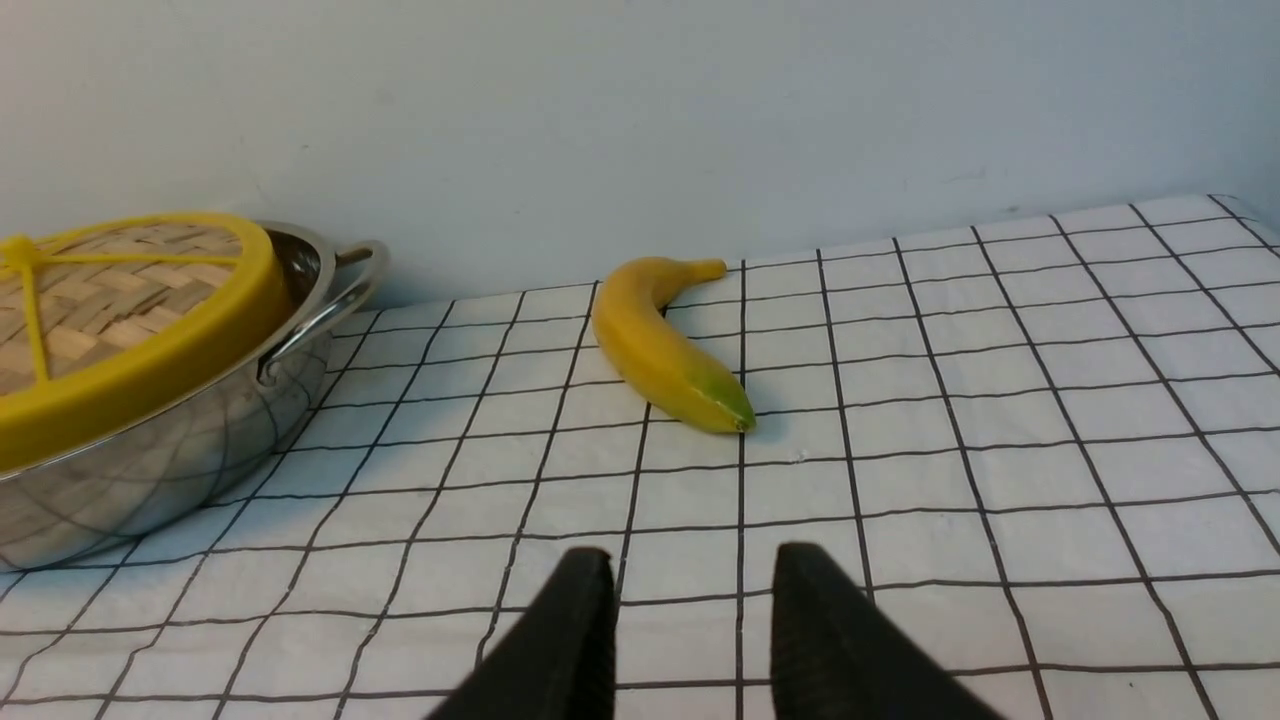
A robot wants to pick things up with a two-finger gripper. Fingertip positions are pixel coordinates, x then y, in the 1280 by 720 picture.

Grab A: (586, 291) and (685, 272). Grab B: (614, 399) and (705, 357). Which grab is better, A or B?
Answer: B

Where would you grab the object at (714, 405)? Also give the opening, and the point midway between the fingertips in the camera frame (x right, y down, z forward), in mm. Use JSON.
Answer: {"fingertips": [[577, 396], [701, 324]], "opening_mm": 84, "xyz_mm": [-9, -9, 474]}

